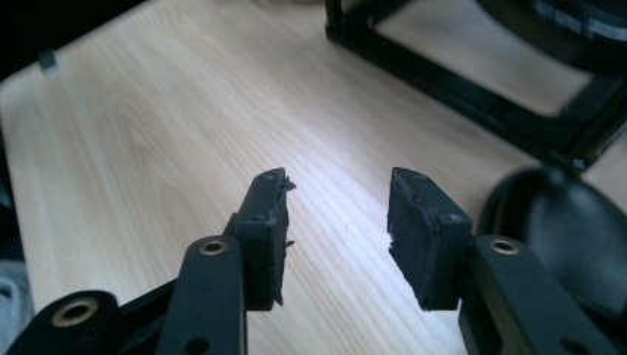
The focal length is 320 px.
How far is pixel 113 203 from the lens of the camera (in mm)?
284

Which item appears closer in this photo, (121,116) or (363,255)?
(363,255)

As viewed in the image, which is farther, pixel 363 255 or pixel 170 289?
pixel 363 255

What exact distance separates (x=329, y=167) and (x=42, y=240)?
0.843ft

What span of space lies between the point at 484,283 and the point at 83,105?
0.437 meters

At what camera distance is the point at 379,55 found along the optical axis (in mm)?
304

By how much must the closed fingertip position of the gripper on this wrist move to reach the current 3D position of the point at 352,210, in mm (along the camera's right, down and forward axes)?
(21, 18, 126)

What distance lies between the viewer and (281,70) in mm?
336

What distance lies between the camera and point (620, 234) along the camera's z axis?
14.9 cm

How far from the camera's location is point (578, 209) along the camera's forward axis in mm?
160

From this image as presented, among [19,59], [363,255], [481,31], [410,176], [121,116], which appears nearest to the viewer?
[410,176]

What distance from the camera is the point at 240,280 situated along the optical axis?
60 mm

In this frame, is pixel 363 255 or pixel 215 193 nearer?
pixel 363 255

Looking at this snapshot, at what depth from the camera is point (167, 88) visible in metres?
0.355

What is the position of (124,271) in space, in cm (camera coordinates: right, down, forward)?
(-14.5, 7.3, 24.6)

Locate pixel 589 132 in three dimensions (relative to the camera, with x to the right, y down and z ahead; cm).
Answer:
(17.2, -2.8, 19.8)

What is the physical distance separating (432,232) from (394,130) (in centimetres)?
20.6

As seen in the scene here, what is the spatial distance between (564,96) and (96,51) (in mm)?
527

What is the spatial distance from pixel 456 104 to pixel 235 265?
0.822 feet

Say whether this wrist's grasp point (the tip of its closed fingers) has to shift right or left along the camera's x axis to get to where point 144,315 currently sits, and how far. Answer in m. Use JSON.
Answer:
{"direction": "left", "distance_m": 0.042}

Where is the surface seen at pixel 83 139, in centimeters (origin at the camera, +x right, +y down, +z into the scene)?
(-24.2, -3.9, 33.6)

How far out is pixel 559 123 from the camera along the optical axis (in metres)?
0.231

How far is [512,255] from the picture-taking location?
0.066m

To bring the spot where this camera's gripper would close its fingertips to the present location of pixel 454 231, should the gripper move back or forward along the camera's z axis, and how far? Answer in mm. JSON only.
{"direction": "back", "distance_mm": 41}

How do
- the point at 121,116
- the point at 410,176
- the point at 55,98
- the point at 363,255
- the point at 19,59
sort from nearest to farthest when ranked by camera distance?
the point at 410,176 → the point at 363,255 → the point at 121,116 → the point at 55,98 → the point at 19,59

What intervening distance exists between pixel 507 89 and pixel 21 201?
45.6cm

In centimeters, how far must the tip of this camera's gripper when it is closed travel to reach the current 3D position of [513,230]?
11.5
